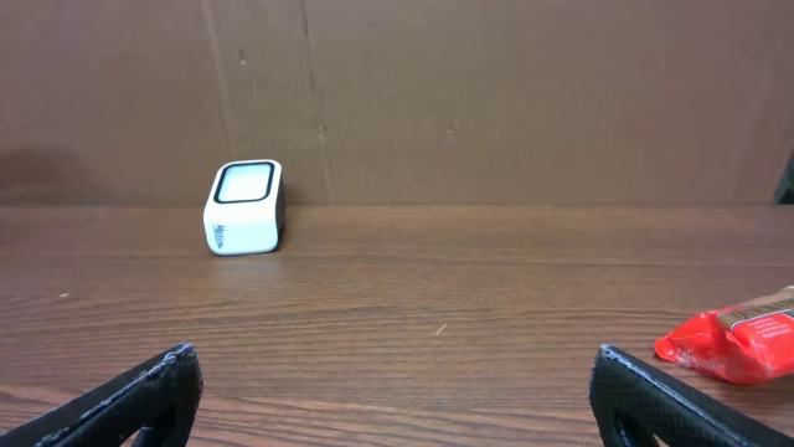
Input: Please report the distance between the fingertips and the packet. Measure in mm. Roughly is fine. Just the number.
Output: 303
